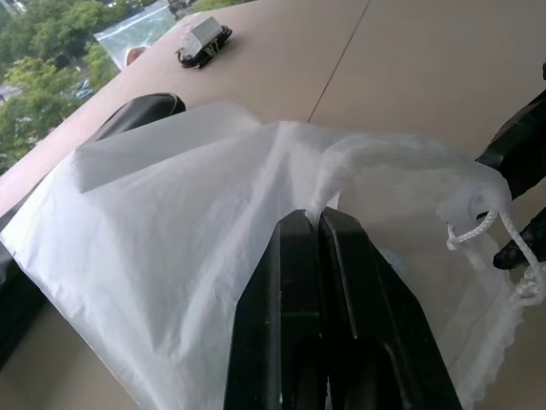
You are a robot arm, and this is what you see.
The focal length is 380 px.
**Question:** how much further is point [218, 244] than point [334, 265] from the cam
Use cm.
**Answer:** About 5 centimetres.

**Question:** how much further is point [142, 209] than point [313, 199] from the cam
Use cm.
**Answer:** About 4 centimetres.

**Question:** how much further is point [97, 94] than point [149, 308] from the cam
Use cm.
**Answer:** About 48 centimetres.

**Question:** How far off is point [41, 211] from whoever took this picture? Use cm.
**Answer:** About 18 centimetres.

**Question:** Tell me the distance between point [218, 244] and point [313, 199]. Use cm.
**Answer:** About 4 centimetres.

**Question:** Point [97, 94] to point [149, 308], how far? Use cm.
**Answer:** About 57 centimetres.

